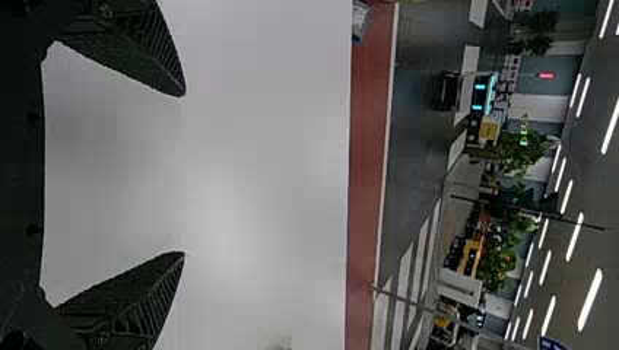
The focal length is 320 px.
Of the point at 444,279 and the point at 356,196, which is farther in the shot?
the point at 444,279

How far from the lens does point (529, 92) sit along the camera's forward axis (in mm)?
11511

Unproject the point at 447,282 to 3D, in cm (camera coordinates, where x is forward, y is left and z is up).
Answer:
(674.1, -295.3, -233.0)

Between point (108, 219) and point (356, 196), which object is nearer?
point (108, 219)

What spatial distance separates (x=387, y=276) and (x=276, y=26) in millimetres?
3847

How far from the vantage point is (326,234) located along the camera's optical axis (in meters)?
0.48

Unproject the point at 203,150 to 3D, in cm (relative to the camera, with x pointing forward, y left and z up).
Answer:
(26.0, 8.7, 1.9)

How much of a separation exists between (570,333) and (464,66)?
5.01 meters

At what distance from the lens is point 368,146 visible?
2.65 meters

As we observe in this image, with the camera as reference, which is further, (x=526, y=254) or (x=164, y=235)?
(x=526, y=254)

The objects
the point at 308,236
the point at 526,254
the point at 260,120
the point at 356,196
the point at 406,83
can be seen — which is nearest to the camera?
the point at 260,120

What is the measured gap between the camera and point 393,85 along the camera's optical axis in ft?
9.32

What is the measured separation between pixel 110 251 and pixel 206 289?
10.6 centimetres

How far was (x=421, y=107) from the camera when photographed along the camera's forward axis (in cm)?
372.4

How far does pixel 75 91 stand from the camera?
177 mm

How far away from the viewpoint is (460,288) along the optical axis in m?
6.62

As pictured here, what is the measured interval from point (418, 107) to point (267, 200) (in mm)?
3604

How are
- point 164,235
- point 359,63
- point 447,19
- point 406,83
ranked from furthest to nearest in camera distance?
point 447,19, point 406,83, point 359,63, point 164,235

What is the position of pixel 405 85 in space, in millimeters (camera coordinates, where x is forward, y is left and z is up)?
(3092, -935, 868)

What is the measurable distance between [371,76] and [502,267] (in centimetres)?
761.2

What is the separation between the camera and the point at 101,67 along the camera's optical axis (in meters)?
0.19

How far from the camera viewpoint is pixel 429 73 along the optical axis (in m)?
3.80

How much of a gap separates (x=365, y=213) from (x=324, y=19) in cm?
261.9
